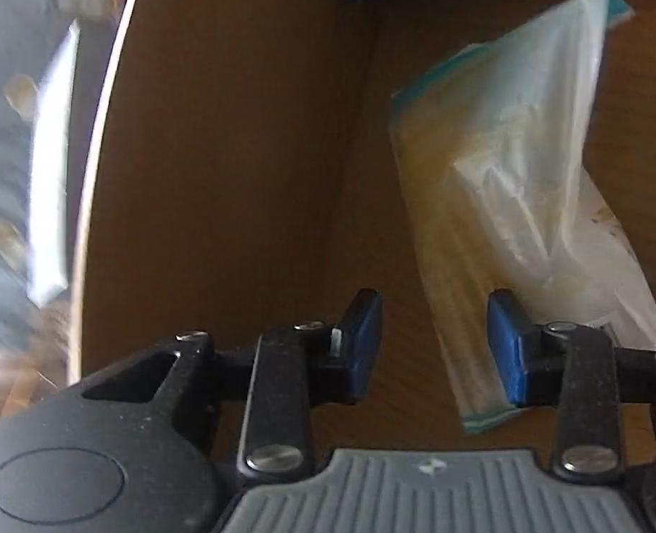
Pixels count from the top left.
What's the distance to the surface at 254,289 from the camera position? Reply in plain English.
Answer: It's roughly 23.0 cm from the lens.
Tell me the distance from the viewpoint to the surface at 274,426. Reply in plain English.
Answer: The surface at 274,426 sits about 7.0 cm away.
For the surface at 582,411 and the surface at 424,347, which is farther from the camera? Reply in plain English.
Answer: The surface at 424,347 is deeper.
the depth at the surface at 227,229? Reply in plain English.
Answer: It's 21.3 cm away.
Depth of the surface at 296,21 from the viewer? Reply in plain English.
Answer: 20.1 cm from the camera.
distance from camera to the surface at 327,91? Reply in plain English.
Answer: Close to 22.2 cm.
